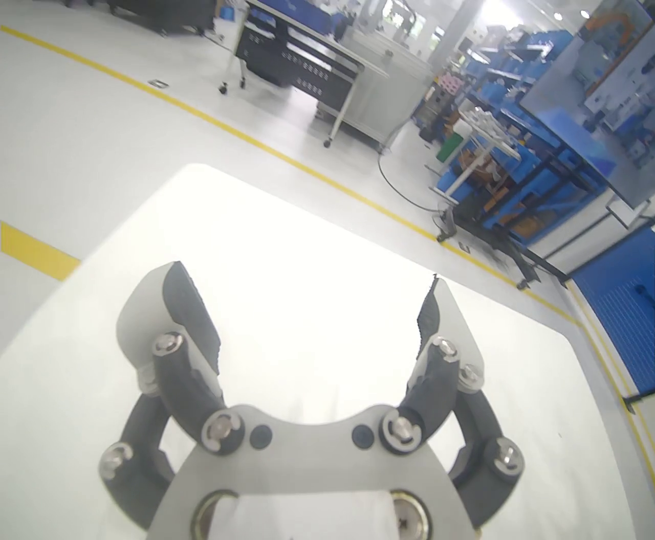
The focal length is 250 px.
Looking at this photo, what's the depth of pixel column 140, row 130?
Around 143.4 centimetres.
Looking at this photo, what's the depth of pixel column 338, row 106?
Around 228.9 centimetres.
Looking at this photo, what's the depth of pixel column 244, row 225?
Around 36.9 centimetres.
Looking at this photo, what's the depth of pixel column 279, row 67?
Around 211.7 centimetres.
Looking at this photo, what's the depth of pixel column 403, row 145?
Around 329.6 centimetres.
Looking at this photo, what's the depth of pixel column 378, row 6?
Around 203.4 centimetres.
